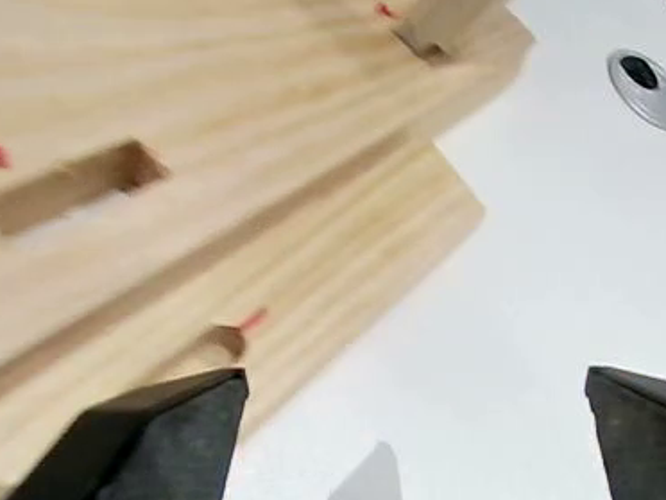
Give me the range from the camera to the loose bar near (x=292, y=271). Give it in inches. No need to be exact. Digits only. 6
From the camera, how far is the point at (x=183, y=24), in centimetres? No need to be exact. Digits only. 17
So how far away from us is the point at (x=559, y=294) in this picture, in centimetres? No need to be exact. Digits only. 20
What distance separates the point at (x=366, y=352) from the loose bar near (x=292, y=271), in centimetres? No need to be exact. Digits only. 4
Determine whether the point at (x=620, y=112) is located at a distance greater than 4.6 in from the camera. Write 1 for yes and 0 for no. 1
